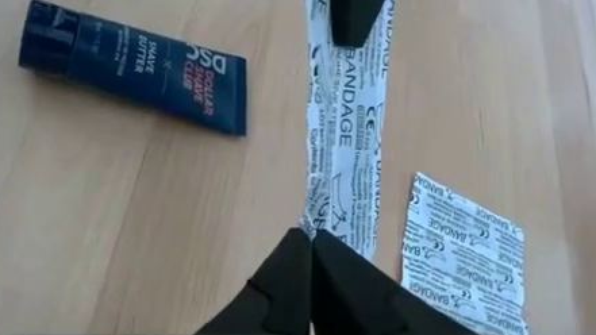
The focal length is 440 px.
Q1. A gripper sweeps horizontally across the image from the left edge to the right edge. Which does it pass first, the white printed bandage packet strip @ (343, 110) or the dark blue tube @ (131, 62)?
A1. the dark blue tube

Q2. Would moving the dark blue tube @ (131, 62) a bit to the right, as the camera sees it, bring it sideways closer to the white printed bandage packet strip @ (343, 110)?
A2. yes

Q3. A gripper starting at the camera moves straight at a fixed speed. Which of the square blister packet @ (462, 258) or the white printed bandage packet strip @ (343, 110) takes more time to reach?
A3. the square blister packet

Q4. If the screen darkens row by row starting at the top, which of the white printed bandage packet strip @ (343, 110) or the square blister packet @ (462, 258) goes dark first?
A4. the white printed bandage packet strip

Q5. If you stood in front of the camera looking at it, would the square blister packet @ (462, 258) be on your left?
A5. yes

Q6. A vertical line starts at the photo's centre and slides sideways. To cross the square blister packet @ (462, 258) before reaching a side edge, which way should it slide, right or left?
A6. right

